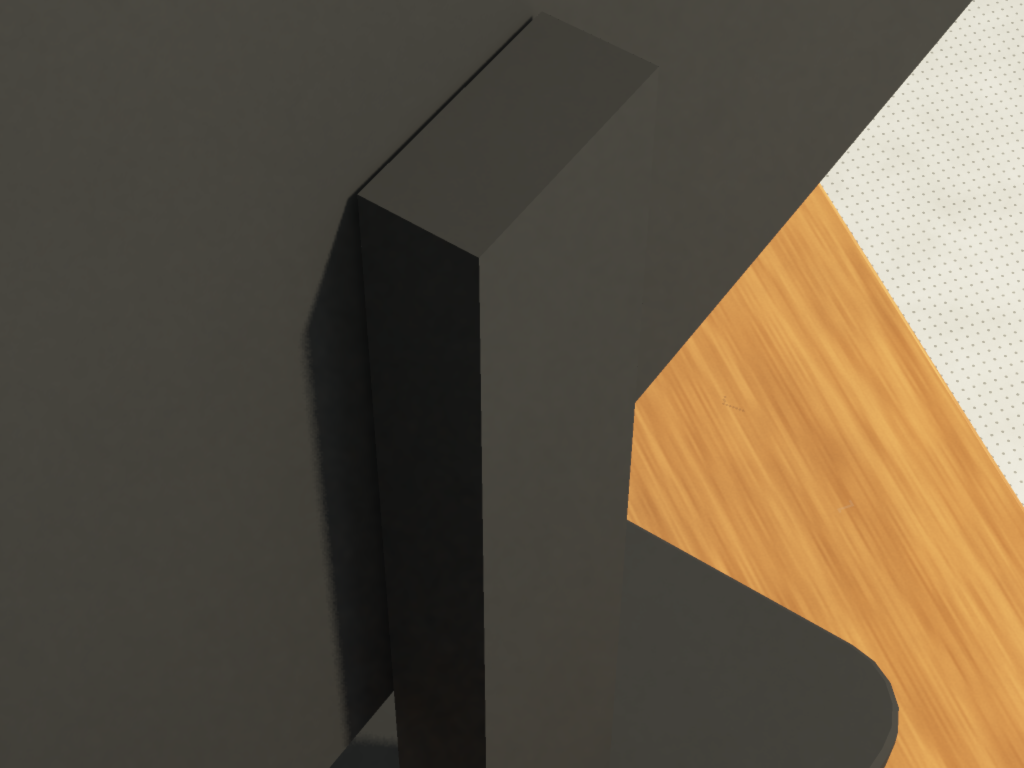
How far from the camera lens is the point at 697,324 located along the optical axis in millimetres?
581

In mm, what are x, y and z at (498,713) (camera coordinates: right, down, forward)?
(-3, 71, 499)

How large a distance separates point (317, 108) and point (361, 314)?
2.26 inches

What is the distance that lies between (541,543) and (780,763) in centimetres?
18.1

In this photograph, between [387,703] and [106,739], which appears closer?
[106,739]

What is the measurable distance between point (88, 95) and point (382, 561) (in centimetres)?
18.4

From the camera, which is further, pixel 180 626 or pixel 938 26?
pixel 938 26

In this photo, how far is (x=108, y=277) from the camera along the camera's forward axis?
335mm

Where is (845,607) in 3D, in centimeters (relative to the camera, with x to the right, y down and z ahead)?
(9.7, 6.5, 66.8)

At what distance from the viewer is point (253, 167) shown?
35.6 cm

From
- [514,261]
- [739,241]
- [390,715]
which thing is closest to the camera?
[514,261]

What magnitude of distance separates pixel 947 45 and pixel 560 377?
1.66 meters

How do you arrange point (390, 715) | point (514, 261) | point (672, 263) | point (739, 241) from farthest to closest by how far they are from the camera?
point (390, 715) > point (739, 241) > point (672, 263) > point (514, 261)

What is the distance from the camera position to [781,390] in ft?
2.36

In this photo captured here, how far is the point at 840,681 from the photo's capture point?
2.102ft

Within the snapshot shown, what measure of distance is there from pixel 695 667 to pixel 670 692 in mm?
11

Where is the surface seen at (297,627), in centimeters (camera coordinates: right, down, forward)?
(-4.2, 4.8, 45.3)

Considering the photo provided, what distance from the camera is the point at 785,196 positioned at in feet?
1.95

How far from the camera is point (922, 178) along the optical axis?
1.93m

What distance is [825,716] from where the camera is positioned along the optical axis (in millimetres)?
634

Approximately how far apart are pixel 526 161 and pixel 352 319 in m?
0.04

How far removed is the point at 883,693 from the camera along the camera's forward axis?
638 mm
